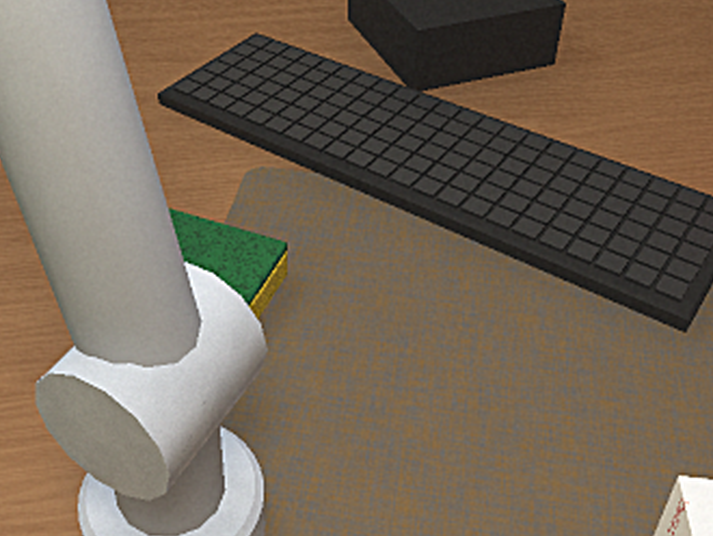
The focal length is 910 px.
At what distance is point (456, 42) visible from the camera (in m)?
0.752

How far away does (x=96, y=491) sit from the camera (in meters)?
0.433

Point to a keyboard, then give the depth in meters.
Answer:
(472, 176), 0.659 meters

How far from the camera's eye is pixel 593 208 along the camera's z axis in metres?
0.635

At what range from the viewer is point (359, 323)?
56.9 centimetres

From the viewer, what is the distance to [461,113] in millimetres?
717

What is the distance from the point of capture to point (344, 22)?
0.861 metres

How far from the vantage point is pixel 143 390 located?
0.342 meters
